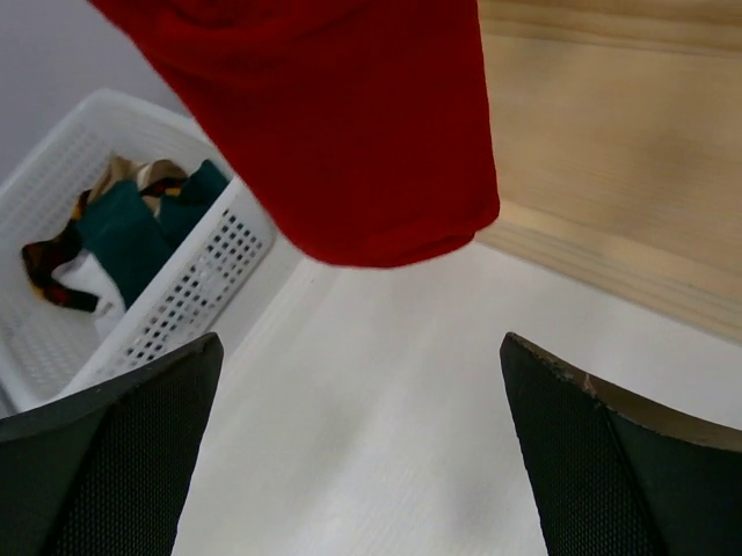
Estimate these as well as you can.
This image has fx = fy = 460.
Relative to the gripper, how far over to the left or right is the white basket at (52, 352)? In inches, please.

Probably 11.3 in to the left.

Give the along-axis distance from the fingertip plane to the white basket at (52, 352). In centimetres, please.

Approx. 13.6 cm.

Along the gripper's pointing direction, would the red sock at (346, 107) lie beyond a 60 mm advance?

No

